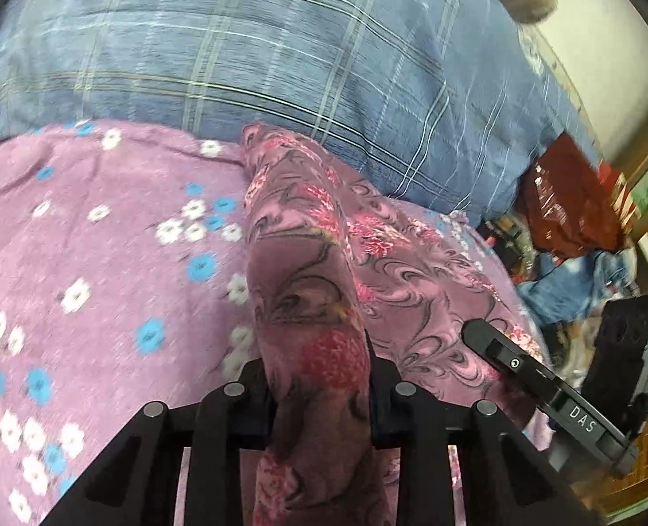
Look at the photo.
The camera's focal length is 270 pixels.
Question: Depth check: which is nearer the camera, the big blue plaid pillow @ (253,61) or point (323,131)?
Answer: The big blue plaid pillow @ (253,61).

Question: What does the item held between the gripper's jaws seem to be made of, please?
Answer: It seems to be made of soft, patterned fabric.

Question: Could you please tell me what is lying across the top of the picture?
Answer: It looks like a blue plaid pillow.

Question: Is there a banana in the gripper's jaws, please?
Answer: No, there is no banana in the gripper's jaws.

